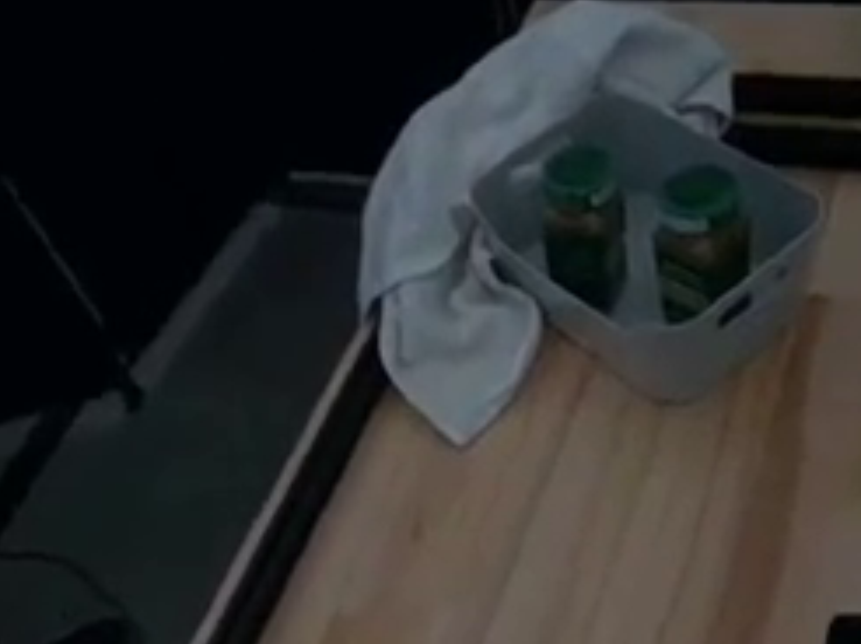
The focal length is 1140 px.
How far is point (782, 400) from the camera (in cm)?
68.9
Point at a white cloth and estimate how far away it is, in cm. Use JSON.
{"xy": [463, 323], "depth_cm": 76.3}
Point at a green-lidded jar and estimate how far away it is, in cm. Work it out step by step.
Pixel: (705, 218)
Edges: (701, 166), (701, 309)
Size in the image = 309 − 166 = 143 px
True size ≈ 8.5 cm
Distance from the camera = focal length × true size ÷ size in the image = 1140 × 8.5 ÷ 143 = 67.8 cm
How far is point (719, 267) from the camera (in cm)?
67.0
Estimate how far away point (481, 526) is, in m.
0.690
